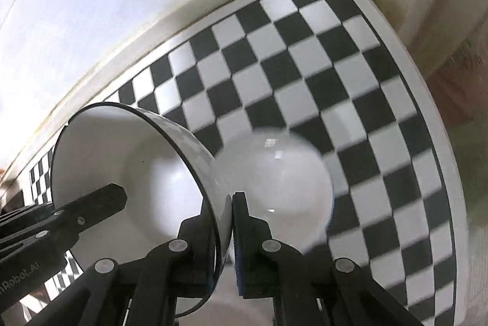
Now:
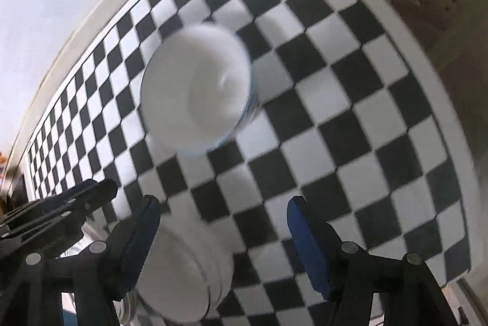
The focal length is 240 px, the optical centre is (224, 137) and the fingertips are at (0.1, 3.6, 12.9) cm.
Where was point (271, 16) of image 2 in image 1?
[336, 112]
